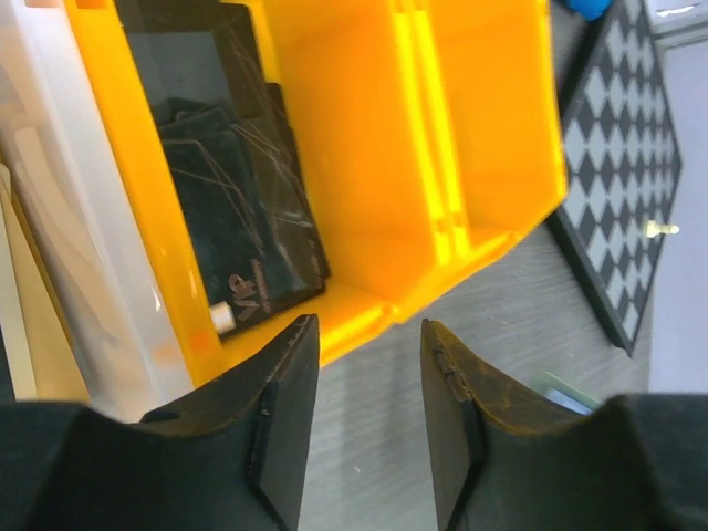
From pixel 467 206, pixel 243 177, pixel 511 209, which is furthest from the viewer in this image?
pixel 467 206

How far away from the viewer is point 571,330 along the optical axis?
483 millimetres

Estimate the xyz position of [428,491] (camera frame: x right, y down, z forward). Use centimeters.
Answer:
(5.4, 16.2, 33.8)

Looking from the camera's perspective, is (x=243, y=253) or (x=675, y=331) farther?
(x=675, y=331)

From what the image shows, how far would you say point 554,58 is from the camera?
42.4 centimetres

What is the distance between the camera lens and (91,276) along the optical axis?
0.133 meters

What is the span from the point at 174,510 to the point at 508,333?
1.249 feet

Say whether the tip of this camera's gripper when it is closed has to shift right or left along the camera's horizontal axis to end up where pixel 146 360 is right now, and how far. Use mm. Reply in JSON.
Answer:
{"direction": "left", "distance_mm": 58}

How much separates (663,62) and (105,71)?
31.16 inches

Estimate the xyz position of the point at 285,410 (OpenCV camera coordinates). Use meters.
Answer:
(-0.013, 0.028, 0.093)

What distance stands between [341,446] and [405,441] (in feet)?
0.191

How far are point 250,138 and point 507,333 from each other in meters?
0.278

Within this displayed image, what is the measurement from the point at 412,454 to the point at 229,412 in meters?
0.276

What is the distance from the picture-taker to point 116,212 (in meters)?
0.119

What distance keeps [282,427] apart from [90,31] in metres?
0.100

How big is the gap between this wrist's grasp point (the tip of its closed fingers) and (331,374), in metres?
0.130

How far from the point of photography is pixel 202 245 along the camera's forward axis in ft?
0.665

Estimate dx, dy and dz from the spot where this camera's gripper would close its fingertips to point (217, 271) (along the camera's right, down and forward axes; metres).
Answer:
(-0.062, -0.016, 0.059)

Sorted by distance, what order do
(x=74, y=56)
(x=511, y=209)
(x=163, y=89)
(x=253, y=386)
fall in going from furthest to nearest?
(x=511, y=209) → (x=163, y=89) → (x=74, y=56) → (x=253, y=386)

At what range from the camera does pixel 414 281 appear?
0.218m

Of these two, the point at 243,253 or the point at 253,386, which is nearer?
the point at 253,386

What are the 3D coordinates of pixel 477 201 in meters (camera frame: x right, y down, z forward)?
(0.083, -0.043, 0.318)

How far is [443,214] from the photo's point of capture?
0.204 meters

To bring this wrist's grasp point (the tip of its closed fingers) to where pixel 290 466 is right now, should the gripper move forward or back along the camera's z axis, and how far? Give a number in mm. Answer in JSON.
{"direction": "back", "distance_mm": 49}

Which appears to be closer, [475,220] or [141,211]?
[141,211]

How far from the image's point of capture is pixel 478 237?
297 millimetres

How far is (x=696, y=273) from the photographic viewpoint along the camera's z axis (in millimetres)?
647
